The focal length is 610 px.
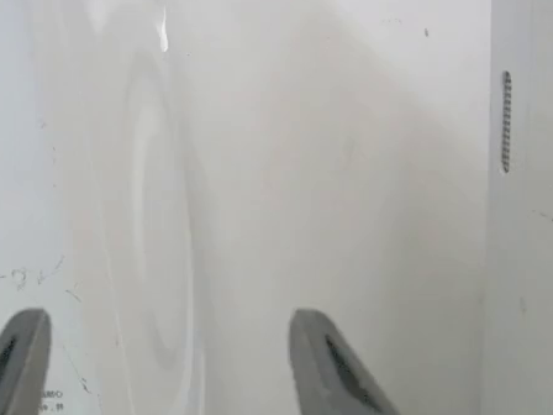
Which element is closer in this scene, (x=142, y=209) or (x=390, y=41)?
(x=142, y=209)

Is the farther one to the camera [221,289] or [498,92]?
[221,289]

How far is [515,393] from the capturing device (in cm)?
57.2

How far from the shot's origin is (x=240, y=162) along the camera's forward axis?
748mm

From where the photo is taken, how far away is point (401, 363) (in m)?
0.813

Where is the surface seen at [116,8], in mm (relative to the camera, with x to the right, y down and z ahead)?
(-101, -126, 392)

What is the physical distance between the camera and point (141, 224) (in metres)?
0.391

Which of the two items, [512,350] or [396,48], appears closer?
[512,350]

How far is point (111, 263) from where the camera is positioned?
0.921ft

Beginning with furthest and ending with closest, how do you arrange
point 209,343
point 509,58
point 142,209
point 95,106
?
point 209,343, point 509,58, point 142,209, point 95,106

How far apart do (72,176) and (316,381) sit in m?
0.169

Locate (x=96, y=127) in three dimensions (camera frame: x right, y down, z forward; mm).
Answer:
(-86, -39, 290)

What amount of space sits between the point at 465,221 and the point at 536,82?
30.8cm

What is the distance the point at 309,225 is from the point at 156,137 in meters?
0.313

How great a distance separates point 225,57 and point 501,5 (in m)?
0.292

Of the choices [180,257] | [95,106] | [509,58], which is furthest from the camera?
[180,257]

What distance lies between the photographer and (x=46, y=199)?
22.2 centimetres

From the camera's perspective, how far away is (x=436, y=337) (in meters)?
0.807

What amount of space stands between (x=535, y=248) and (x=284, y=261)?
0.325m

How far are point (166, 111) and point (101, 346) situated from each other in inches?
14.52

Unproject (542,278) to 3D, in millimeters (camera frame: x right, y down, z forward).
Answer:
(199, 56, 503)

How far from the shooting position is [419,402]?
2.702ft

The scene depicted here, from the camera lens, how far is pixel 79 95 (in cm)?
25.7
